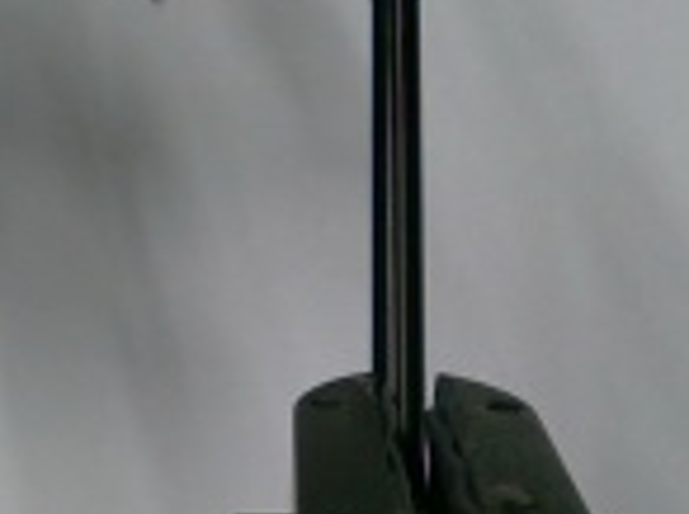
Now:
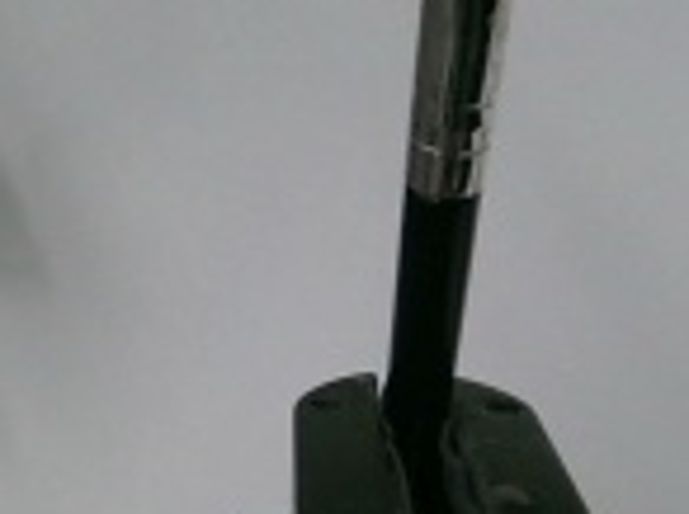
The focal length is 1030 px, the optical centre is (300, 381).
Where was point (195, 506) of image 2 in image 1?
out of view
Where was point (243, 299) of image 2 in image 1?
[674, 431]
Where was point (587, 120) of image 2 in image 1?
out of view
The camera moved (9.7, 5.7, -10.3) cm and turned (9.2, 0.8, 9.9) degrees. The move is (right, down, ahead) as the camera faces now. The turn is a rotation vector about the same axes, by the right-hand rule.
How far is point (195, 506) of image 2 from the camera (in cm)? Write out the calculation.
Same point in image 1: out of view, so can't triangulate
Depth ~ 27.9 cm
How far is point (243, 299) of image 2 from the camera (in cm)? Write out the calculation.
Same point in image 1: (674, 431)
Lens distortion: small
Corrected for the turn = (674, 431) rotated by (-9.2, -0.8, -9.9) degrees = (681, 533)
Disparity in x = 681 - 243 = 438 px
Pixels from centre = 681 - 300 = 381 px
Depth = (focal length * move right - pixels from centre * move ahead) / disparity = (1030 * 9.7 - 381 * (-10.3)) / 438 = (9991 - (-3924.3)) / 438 = 13915.3 / 438 = 31.8 cm
